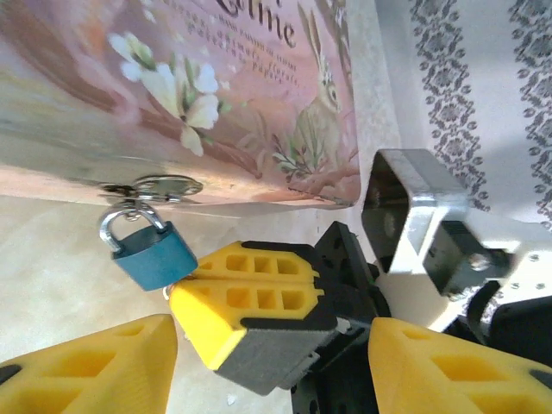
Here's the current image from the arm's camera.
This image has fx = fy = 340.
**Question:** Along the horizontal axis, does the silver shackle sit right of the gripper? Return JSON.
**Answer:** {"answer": false}

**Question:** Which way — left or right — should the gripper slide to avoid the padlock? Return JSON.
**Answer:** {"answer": "right"}

